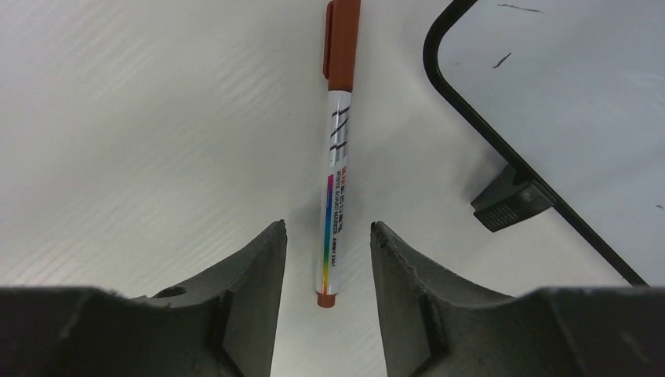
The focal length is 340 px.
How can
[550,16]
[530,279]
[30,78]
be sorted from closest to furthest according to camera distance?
1. [550,16]
2. [30,78]
3. [530,279]

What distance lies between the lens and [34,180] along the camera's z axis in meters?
0.149

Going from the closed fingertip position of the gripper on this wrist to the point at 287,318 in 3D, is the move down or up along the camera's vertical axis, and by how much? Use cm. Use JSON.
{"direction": "down", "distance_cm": 4.7}

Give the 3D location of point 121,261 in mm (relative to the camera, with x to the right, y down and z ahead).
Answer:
(-98, 34, 158)

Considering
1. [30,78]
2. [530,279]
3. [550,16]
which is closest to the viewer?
[550,16]

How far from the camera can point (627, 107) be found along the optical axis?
107 millimetres

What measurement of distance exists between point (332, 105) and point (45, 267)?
15.2 cm

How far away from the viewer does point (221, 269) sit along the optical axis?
0.299 feet

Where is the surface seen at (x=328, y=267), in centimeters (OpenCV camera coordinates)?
(-0.1, 3.7, 16.2)

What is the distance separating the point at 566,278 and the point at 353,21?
0.552ft

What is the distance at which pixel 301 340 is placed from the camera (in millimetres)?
170

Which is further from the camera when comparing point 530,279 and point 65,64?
point 530,279

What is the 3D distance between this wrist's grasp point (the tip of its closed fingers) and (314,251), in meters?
0.021

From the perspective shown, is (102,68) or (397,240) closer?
(397,240)

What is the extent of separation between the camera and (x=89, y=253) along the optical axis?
0.156 m

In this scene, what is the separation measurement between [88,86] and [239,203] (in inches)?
3.23

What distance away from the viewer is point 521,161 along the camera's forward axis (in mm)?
140

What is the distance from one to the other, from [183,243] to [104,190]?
0.042 meters

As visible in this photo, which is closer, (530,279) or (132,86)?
(132,86)

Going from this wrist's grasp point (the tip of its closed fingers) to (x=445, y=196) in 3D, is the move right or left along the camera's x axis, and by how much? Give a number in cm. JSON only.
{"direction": "right", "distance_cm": 5.7}

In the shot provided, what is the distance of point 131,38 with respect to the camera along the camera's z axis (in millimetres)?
144

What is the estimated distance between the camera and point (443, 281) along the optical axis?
8.2cm

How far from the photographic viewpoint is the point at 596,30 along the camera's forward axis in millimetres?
98

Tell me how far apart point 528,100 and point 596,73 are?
2.1cm

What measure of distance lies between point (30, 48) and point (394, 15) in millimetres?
157

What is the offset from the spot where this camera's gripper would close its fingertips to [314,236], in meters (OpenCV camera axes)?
(-0.006, 0.006, 0.014)

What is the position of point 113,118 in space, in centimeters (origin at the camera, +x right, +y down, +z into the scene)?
(-9.6, -3.1, 14.8)
